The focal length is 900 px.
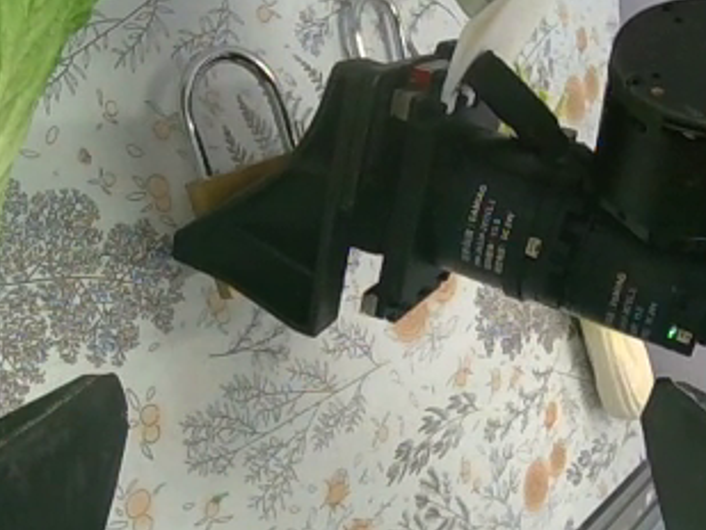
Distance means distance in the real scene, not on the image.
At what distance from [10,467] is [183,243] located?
263 mm

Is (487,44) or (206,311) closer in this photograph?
(487,44)

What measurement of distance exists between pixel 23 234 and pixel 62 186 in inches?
0.97

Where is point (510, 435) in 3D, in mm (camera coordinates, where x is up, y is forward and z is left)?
(-121, 631, -113)

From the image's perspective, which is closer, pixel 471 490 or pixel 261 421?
pixel 261 421

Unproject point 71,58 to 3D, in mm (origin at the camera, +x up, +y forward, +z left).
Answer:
(79, 349, 107)

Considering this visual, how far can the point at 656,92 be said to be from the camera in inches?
9.51

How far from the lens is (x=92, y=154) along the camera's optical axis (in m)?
0.356

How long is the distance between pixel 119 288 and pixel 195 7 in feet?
0.423

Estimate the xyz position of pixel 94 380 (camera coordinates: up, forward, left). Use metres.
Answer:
(-0.018, 0.142, 0.040)

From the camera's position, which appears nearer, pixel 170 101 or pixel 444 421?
pixel 170 101

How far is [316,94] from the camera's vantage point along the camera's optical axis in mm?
463

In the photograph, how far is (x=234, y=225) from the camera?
1.156 ft

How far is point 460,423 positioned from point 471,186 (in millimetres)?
291

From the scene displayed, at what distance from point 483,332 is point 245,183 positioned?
27.4 cm

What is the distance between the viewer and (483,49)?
303 millimetres

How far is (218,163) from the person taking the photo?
0.410m

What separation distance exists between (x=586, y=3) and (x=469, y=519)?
0.427 meters

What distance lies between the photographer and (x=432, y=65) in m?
0.324

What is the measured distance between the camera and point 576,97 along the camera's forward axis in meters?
0.718

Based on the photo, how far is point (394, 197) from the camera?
0.323m

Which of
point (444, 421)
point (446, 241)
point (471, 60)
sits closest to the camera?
point (471, 60)

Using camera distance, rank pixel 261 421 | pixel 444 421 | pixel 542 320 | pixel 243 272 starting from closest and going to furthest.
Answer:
pixel 243 272
pixel 261 421
pixel 444 421
pixel 542 320
